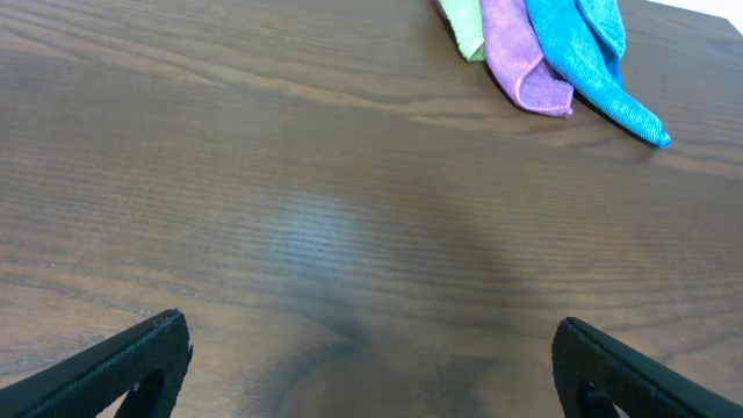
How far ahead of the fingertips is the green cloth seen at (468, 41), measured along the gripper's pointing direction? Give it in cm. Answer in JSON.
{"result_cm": 31.2}
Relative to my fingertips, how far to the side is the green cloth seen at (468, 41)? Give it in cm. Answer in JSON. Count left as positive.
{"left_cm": -9.1}
